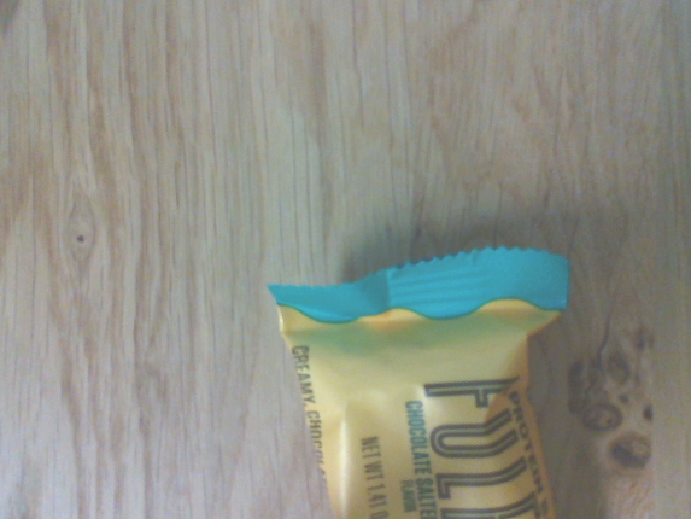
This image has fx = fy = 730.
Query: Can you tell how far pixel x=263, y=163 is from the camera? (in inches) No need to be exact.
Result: 6 in
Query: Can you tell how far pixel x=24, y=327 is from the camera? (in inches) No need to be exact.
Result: 6 in
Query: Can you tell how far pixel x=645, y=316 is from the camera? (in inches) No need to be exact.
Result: 6 in
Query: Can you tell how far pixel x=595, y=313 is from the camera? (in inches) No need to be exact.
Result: 6 in
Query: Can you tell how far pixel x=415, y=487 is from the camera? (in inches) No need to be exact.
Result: 5 in
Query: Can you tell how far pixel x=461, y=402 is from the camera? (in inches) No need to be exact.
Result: 5 in
